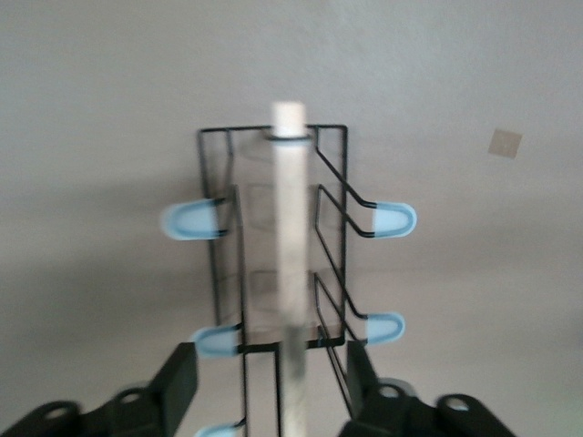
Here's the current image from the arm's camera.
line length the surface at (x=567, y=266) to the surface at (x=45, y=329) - 55.2 centimeters
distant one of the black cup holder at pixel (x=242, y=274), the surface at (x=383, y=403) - the black cup holder at pixel (x=242, y=274)
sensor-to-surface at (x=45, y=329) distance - 35.1 centimeters
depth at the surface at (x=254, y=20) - 28.9 centimeters
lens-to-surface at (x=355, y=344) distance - 15.2 centimeters
